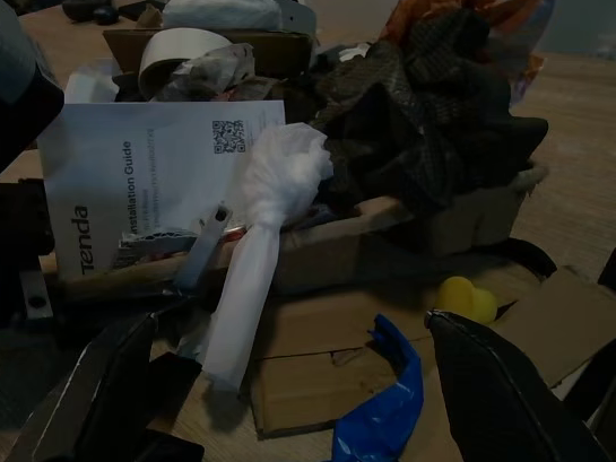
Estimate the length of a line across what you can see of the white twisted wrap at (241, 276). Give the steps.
Physical span ≈ 13.1 cm
Edges: (202, 368), (307, 125)
Apparent span = √((307 − 202)² + (368 − 125)²) = 265 px
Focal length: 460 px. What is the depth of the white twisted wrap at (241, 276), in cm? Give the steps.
Distance = focal length × physical span / apparent span = 460 × 13.1 / 265 = 22.7 cm
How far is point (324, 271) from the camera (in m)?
0.24
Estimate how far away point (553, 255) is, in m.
0.29
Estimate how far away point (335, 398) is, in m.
0.21
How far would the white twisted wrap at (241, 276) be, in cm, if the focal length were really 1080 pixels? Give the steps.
Distance = focal length × physical span / apparent span = 1080 × 13.1 / 265 = 53.4 cm
